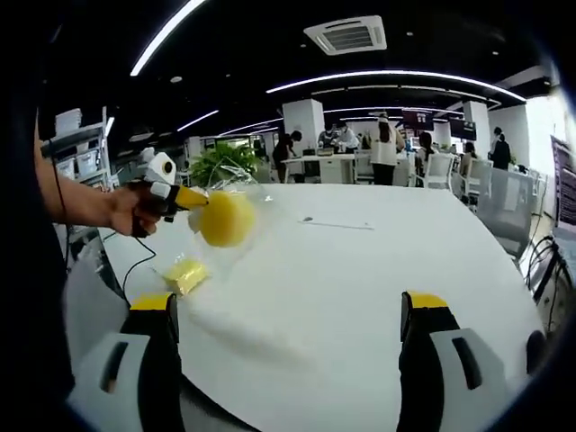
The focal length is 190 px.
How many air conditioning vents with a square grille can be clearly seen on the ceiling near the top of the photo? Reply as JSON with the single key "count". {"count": 1}
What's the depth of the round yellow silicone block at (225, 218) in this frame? It's roughly 0.24 metres from the lens.
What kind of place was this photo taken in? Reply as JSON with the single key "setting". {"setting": "office"}
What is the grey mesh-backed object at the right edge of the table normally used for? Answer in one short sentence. It is a chair, used for sitting on.
